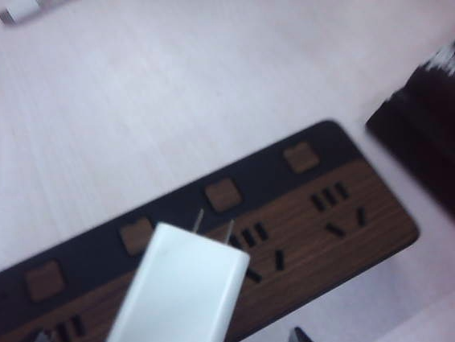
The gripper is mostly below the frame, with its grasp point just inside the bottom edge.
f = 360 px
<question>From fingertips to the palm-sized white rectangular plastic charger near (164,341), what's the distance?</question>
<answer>Around 7 millimetres to the palm-sized white rectangular plastic charger near (164,341).</answer>
